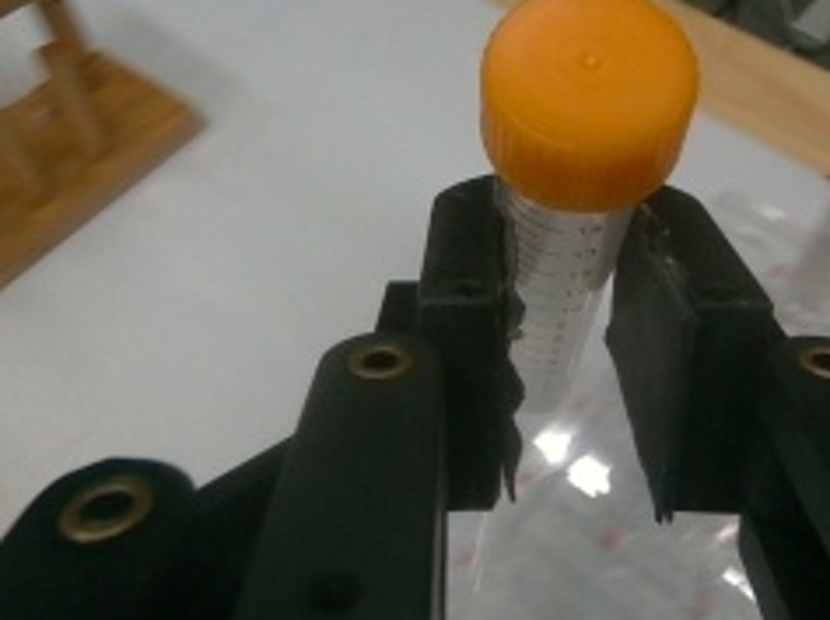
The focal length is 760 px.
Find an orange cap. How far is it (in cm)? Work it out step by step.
Position in the image: (586, 61)
Opposite edges: (486, 94), (692, 104)
Span in the image = sqrt((692 - 486)^2 + (104 - 94)^2) = 206 px
Actual span: about 1.6 cm
Distance = focal length * actual span / span in the image = 760 * 1.6 / 206 = 5.9 cm
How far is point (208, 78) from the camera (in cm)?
37.1
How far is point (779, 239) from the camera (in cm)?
32.2
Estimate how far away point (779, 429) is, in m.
0.07
